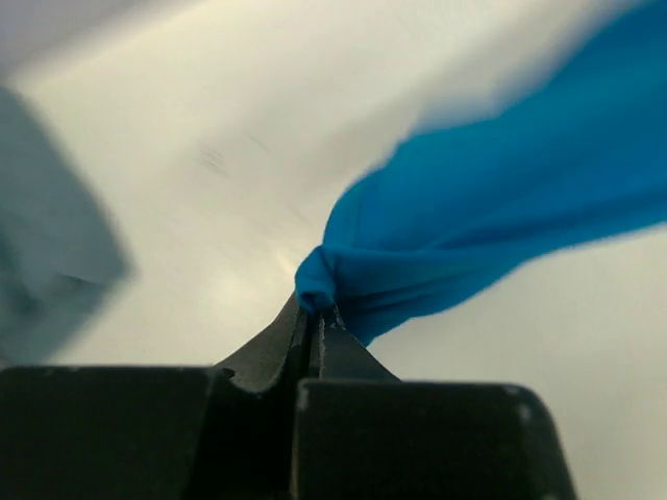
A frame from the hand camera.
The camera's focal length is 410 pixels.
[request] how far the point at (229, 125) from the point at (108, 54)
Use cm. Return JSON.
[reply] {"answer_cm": 15}
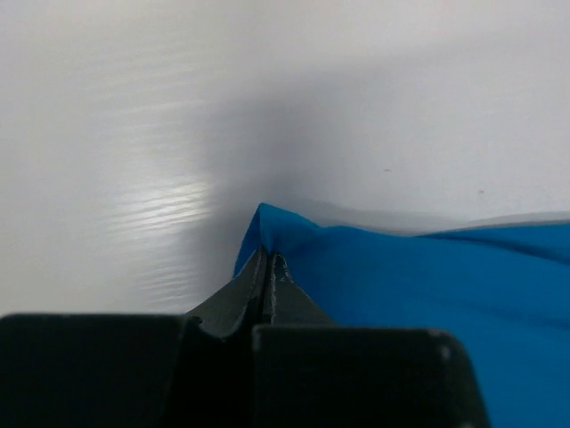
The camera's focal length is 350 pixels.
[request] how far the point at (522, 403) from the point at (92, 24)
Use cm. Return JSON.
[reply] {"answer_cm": 28}
